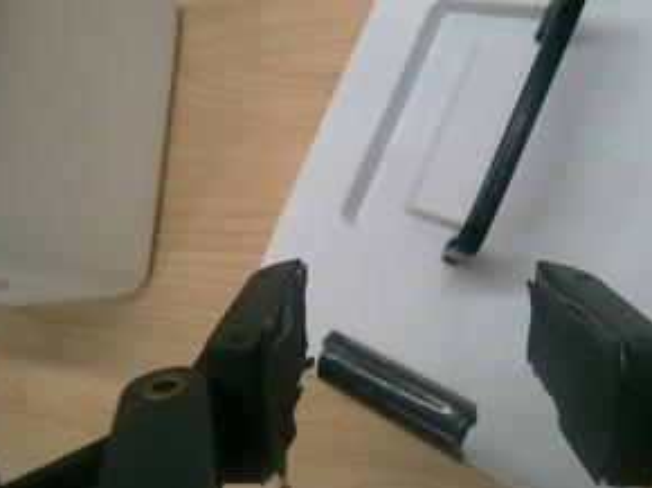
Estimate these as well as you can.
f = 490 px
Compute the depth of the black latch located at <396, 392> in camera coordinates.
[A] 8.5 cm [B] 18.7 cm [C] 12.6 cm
B
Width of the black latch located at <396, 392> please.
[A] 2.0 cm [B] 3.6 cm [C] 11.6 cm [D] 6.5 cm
A
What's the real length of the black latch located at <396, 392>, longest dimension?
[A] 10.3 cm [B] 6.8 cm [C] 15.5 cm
B
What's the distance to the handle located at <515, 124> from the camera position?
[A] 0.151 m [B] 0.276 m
A
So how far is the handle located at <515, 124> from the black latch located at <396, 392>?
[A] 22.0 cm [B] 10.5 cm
B
